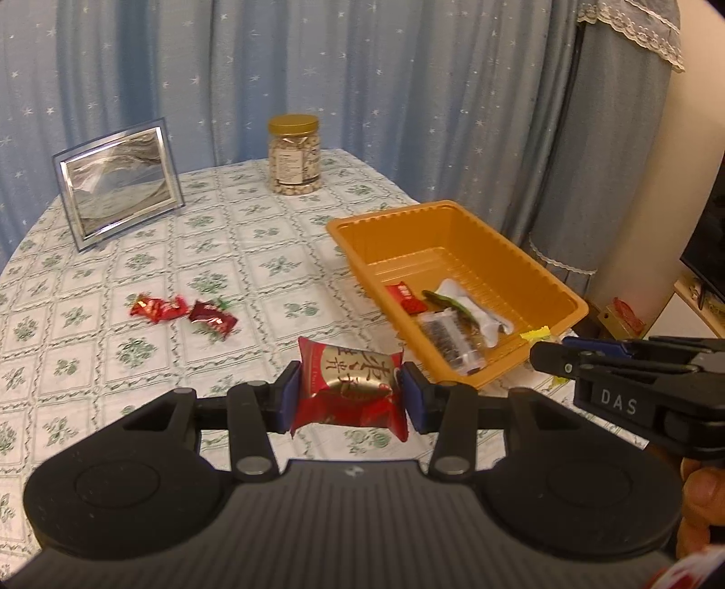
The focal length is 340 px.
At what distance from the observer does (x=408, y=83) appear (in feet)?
2.88

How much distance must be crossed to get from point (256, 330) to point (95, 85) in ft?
2.32

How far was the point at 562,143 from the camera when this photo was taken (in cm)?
102.1

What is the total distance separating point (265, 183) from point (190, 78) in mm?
312

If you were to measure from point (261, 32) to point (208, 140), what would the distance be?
30.2cm

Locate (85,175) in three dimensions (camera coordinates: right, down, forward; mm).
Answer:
(-439, -184, 404)

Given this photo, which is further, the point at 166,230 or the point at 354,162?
the point at 354,162

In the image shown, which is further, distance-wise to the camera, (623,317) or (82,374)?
(623,317)

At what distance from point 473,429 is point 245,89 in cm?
87.8

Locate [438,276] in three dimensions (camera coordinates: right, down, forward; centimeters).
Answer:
(11.7, -1.5, 45.3)

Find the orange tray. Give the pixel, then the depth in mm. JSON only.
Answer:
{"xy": [457, 213], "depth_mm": 474}

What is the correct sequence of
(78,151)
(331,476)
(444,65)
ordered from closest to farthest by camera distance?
1. (331,476)
2. (78,151)
3. (444,65)

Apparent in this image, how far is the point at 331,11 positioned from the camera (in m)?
0.61

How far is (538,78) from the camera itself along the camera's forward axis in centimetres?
94.2

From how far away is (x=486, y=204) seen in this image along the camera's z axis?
1.31 m

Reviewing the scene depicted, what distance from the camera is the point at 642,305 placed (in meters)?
1.16

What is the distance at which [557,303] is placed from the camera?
346 mm

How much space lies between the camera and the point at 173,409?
0.08 meters
